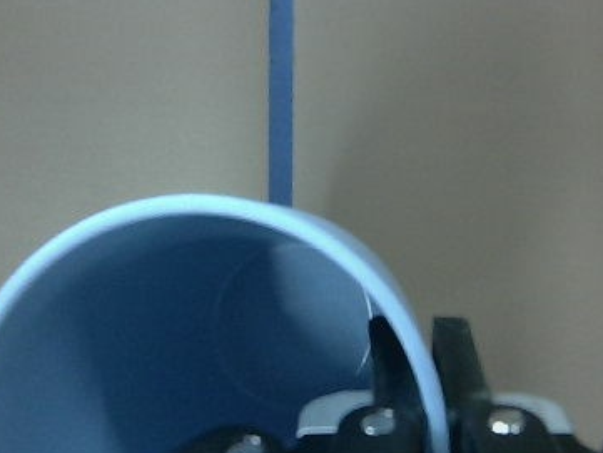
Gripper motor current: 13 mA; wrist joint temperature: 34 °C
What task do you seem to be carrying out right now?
Gripping a cup by its rim
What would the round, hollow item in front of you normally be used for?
Holding drinks
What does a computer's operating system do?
It manages the computer's hardware and lets other programs run on it.
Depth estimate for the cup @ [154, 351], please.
22.0 cm
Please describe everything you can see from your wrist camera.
A blue cup fills the lower left of the view, seen from above so that its inside is visible. Dark gripper fingers with shiny screws are on either side of its rim at the bottom. Behind it is a plain beige-grey surface with a straight blue stripe running up to the top of the picture.
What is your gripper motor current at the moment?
My gripper motor current is 13 mA.
